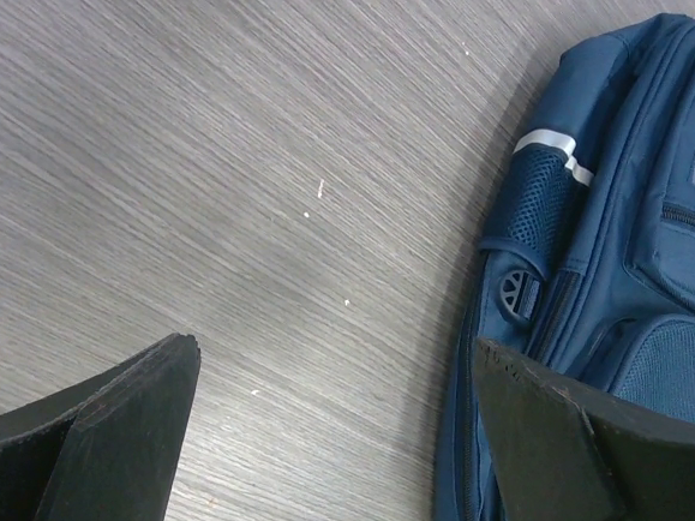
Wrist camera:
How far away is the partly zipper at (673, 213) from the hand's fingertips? ~231 mm
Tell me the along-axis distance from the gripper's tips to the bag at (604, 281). ~94 mm
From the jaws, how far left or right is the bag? Right: 153 mm
